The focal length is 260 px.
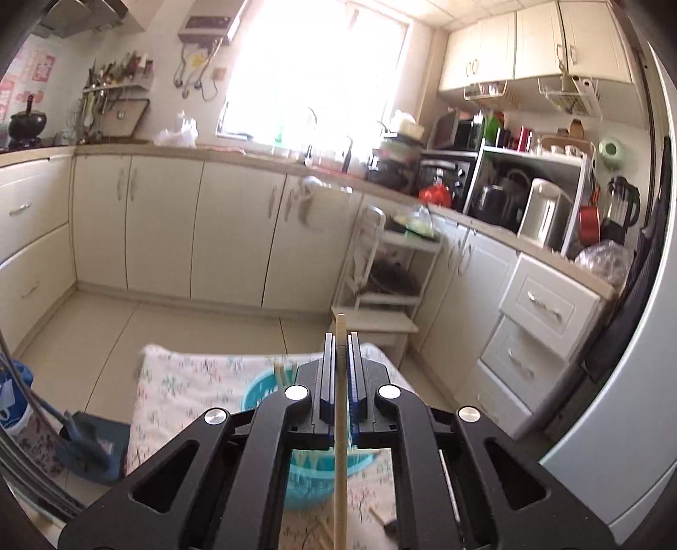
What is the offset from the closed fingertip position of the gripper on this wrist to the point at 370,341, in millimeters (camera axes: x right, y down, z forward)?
(144, 245, 935)

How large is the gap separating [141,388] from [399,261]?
1244mm

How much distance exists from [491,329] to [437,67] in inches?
73.38

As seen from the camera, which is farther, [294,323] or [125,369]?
[294,323]

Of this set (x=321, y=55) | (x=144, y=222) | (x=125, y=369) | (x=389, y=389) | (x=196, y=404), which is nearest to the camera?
(x=389, y=389)

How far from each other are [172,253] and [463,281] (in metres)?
1.317

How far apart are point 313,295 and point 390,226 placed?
524 millimetres

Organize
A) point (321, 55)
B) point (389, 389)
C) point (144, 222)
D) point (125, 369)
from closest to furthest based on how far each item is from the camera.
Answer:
point (389, 389) < point (125, 369) < point (144, 222) < point (321, 55)

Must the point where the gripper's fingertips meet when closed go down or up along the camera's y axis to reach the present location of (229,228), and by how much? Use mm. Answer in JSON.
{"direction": "up", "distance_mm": 241}

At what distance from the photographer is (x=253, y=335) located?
3.883ft

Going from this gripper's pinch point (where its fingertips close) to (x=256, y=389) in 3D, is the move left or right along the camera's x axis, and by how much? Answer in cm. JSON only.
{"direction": "left", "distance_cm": 7.6}

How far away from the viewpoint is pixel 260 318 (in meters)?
1.324

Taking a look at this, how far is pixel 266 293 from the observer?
4.153 ft

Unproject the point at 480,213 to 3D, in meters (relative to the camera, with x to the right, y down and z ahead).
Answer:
(0.720, -0.311, 1.138)

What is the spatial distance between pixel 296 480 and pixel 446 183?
155.8 cm

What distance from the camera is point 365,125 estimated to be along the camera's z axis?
1.594 meters

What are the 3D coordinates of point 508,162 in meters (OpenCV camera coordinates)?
(0.934, -0.611, 1.091)

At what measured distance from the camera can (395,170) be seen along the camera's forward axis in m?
1.512

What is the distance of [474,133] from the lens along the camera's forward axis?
1214mm

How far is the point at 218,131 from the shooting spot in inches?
51.77

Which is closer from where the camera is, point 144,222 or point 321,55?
point 144,222

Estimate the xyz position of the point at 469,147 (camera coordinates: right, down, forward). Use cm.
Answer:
(78.1, -75.4, 125.6)

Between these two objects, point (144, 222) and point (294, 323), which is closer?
point (144, 222)

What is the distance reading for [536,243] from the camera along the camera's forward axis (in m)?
0.867

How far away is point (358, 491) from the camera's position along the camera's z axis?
0.258 metres

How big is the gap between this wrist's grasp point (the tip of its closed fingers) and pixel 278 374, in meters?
0.141

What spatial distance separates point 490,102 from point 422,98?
52.7 centimetres
